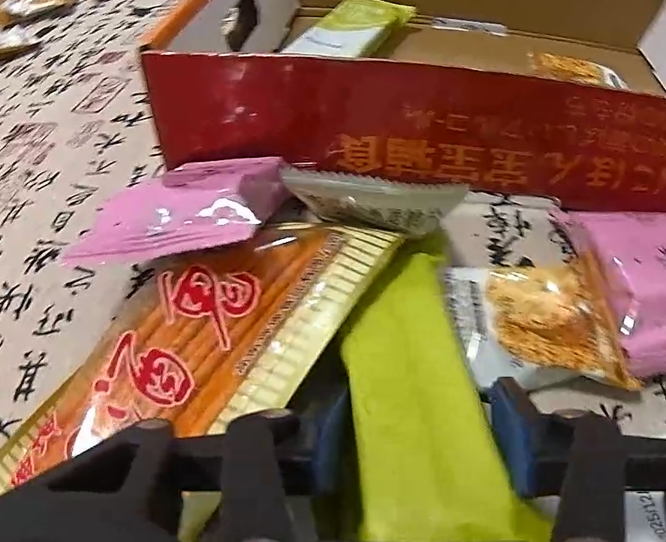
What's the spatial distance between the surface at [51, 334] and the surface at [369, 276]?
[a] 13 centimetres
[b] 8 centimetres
a
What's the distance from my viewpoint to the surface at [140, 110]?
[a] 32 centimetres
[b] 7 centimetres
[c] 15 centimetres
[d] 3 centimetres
a
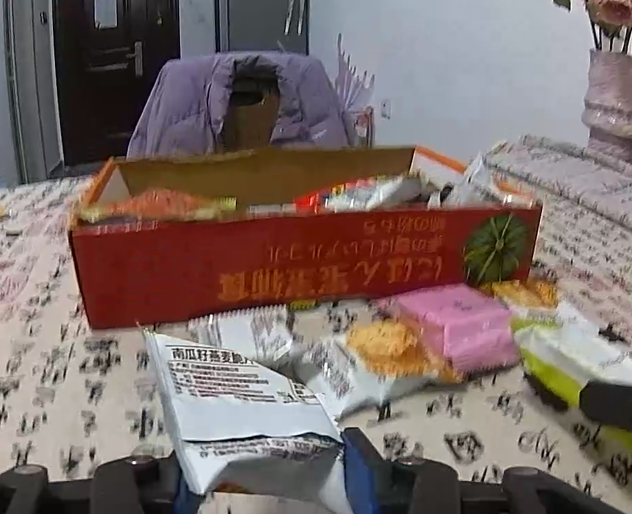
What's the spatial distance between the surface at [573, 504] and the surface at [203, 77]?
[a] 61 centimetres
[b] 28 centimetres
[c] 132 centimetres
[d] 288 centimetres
c
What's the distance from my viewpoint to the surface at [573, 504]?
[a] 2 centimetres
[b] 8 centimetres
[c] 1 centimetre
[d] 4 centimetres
b
